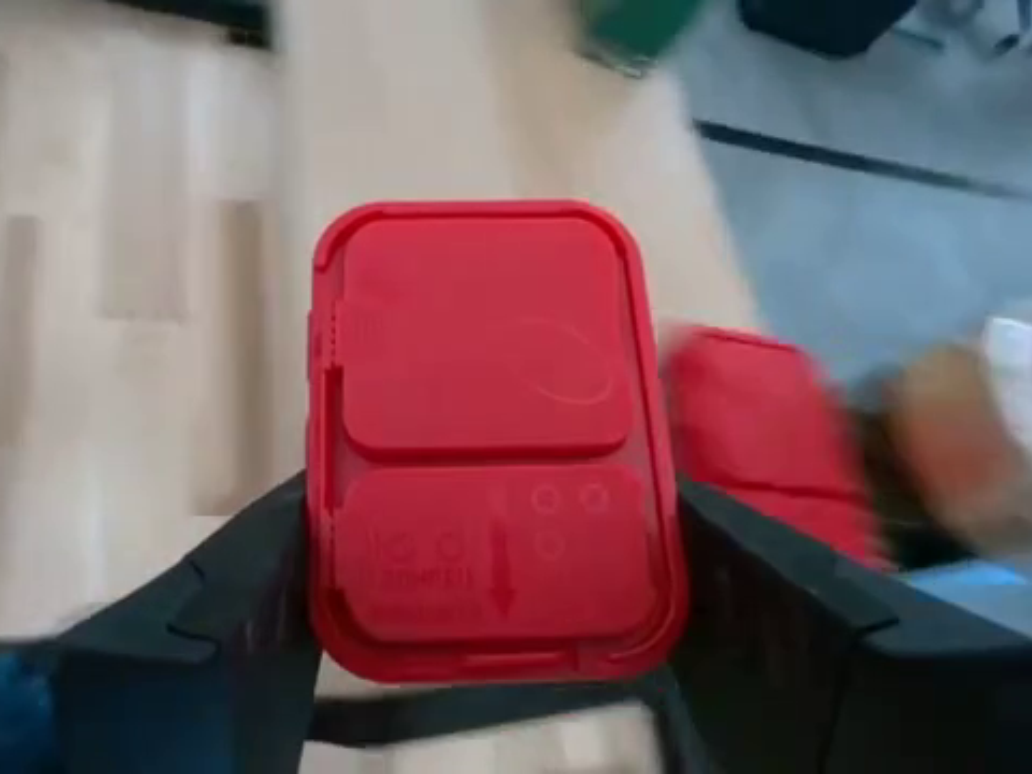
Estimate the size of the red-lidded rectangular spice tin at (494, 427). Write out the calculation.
Physical size ≈ 6.3 cm
Edge pixels: (491, 203), (498, 680)
Size in the image = √((498 - 491)² + (680 - 203)²) = 477 px
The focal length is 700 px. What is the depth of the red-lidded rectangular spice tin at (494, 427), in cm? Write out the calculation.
Depth = focal length · physical size / size in the image = 700 · 6.3 / 477 = 9.2 cm
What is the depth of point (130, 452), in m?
0.32
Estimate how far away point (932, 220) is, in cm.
219.2
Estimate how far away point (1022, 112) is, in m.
2.73
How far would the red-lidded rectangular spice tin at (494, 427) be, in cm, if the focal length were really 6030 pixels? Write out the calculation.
Depth = focal length · physical size / size in the image = 6030 · 6.3 / 477 = 79.6 cm
